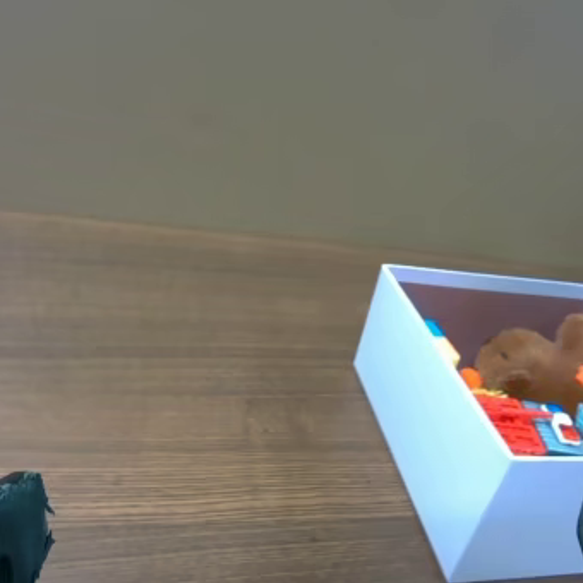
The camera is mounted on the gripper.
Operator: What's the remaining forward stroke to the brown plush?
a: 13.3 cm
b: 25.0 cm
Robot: b
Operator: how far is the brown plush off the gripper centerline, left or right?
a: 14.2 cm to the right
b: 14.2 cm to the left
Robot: a
